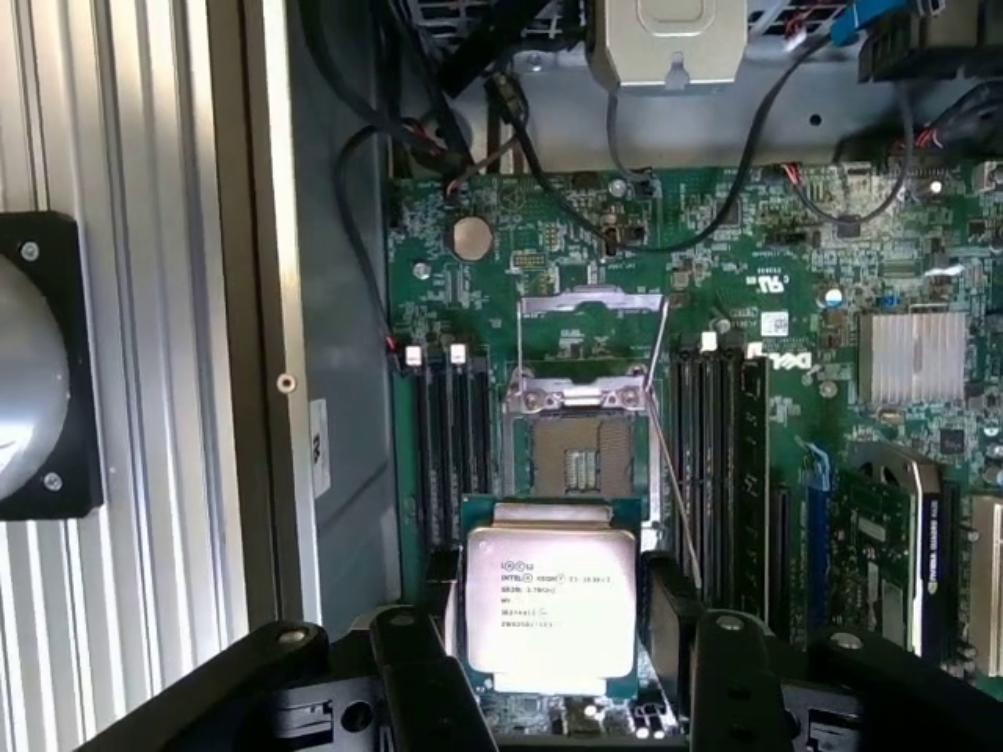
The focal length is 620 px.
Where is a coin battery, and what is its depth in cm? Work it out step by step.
Pixel: (470, 238)
Edges: (454, 254), (487, 221)
Apparent size = sqrt((487 - 454)^2 + (254 - 221)^2) = 47 px
Physical size ≈ 2.2 cm
Distance = focal length * physical size / apparent size = 620 * 2.2 / 47 = 29.0 cm
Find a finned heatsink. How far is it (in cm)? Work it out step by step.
Pixel: (917, 353)
Edges: (861, 361), (966, 355)
Apparent size = sqrt((966 - 861)^2 + (361 - 355)^2) = 105 px
Physical size ≈ 4.7 cm
Distance = focal length * physical size / apparent size = 620 * 4.7 / 105 = 27.8 cm
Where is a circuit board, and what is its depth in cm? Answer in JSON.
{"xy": [456, 314], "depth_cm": 29.9}
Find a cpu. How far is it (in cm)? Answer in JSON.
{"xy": [552, 608], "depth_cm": 13.8}
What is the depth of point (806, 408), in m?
0.30
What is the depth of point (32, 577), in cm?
33.9
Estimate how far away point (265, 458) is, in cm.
15.1
